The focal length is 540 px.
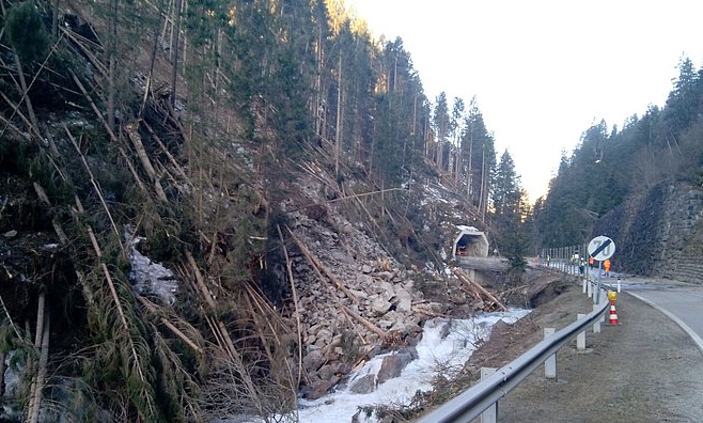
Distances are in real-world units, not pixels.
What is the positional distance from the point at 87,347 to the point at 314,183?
67.1 ft

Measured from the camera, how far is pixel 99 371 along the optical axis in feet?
33.8

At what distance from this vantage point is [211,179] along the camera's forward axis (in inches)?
681

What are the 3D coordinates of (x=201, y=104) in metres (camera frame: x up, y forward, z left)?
(3.42, 17.37, 4.78)

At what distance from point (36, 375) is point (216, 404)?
2.91m

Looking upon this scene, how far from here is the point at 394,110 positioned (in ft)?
152

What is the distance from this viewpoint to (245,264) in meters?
16.4

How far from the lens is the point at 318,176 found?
1220 inches

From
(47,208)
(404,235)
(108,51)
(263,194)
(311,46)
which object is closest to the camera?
(47,208)

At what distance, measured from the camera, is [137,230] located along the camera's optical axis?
1413 cm

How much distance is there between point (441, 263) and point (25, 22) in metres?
29.0

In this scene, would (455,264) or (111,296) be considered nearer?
(111,296)

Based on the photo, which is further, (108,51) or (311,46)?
(311,46)

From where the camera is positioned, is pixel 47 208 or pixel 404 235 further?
pixel 404 235

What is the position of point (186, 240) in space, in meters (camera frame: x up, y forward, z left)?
(-0.86, 15.79, 4.80)

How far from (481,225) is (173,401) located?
53.6 m

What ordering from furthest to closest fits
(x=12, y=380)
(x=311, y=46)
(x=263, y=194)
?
(x=311, y=46)
(x=263, y=194)
(x=12, y=380)

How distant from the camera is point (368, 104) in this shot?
165ft

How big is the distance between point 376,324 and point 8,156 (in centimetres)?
1254

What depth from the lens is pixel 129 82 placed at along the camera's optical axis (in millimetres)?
17161

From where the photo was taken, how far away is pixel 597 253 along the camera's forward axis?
1347 cm

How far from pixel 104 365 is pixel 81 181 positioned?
4822mm

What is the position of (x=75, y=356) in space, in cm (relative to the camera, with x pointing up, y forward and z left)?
(-273, 1017, 520)
